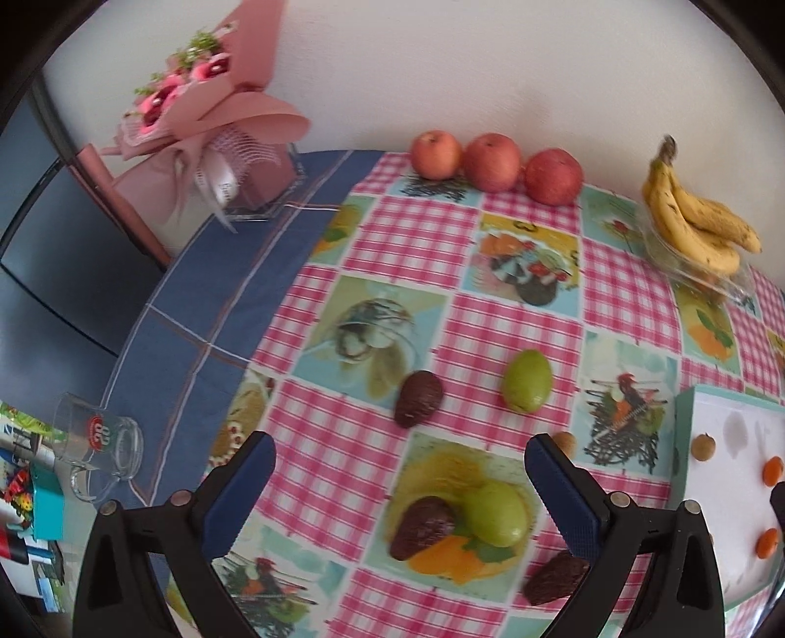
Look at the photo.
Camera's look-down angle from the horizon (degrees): 58
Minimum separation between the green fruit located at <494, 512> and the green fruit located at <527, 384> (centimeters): 5.1
